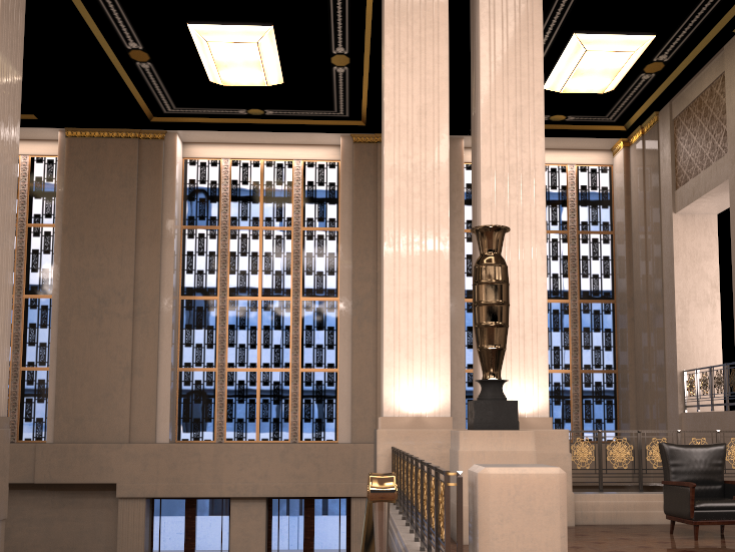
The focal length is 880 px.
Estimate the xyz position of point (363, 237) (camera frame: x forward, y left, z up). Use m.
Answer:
(16.22, 0.06, 0.69)

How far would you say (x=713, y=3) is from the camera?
1170cm

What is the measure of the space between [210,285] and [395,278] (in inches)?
317

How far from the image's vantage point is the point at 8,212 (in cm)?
979

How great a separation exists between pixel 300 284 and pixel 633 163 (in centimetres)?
656

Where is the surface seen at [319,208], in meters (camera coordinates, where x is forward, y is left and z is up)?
(16.95, 0.90, 1.26)

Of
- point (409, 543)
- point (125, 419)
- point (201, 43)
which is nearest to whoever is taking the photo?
point (409, 543)

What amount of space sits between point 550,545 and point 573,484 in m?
5.62

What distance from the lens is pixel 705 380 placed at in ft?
43.0

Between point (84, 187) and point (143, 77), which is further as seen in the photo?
point (84, 187)

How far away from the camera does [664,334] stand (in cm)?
1458

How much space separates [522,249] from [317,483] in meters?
7.34

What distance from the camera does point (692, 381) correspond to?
13937 millimetres

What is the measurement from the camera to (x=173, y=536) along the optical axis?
15391 millimetres

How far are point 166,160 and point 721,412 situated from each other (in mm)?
10438

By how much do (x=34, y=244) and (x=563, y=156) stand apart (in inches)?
399

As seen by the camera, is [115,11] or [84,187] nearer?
[115,11]

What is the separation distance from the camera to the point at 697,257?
1428cm

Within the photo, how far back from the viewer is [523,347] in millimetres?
9178

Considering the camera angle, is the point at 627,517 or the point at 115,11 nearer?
the point at 627,517

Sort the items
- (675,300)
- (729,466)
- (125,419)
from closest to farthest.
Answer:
1. (729,466)
2. (675,300)
3. (125,419)

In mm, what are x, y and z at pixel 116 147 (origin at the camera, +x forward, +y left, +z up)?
(16365, 4546, 2308)

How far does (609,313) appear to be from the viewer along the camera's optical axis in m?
16.7
